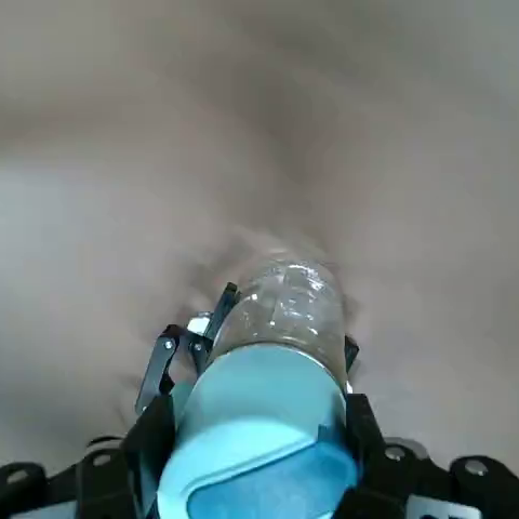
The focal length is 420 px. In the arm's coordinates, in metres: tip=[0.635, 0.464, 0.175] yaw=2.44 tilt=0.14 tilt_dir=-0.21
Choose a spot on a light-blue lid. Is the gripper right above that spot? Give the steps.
Light-blue lid: pixel (261, 433)
Where the gripper would land: (261, 407)
Offset right in the picture ~ 0.006 m
Offset up in the picture ~ 0.012 m (as if seen from straight overhead; perspective puts the point's pixel below the landing spot)
Picture right, in the arm's axes = (cos(yaw), sin(yaw)) = (cos(2.44), sin(2.44)) = (-0.764, 0.645)
Picture up, in the arm's axes = (-sin(yaw), cos(yaw)) = (-0.645, -0.764)
Move = offset right * picture right + offset up * picture up = 0.006 * (-0.764, 0.645) + 0.012 * (-0.645, -0.764) = (-0.012, -0.005) m
New position = tip + move = (0.635, 0.464) + (-0.012, -0.005) = (0.623, 0.459) m
Distance to move = sqrt((-0.012)**2 + (-0.005)**2) = 0.013 m
Lined up (within 0.02 m)? 0.013 < 0.02, so yes
